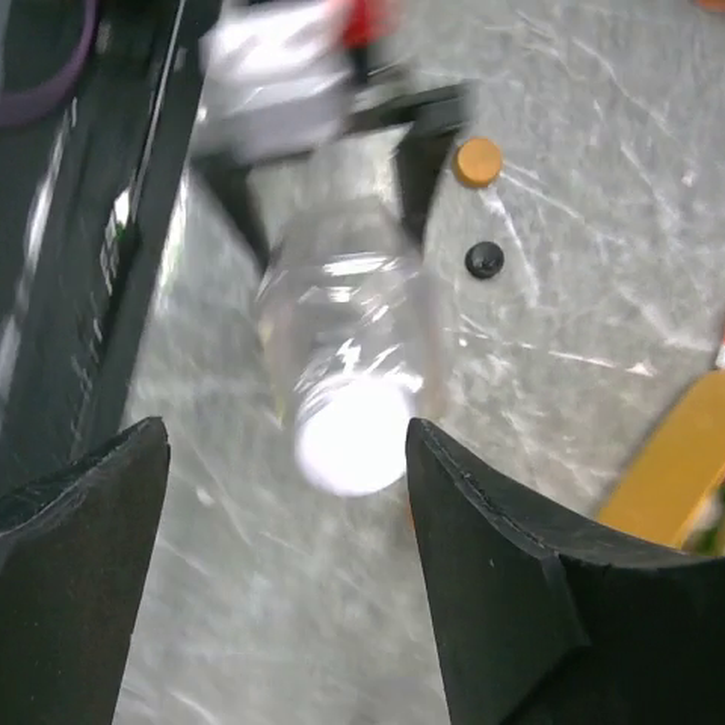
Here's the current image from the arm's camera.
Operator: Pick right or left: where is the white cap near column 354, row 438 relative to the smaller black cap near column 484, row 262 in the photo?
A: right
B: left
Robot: B: left
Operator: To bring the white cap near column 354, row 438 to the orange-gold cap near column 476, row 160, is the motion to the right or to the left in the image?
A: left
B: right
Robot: B: right
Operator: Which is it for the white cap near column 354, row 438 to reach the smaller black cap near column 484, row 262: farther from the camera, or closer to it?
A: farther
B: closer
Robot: A: farther
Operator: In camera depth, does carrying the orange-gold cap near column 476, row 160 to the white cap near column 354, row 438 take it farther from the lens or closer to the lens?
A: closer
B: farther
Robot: A: closer
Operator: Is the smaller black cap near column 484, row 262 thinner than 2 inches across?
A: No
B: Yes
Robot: B: Yes
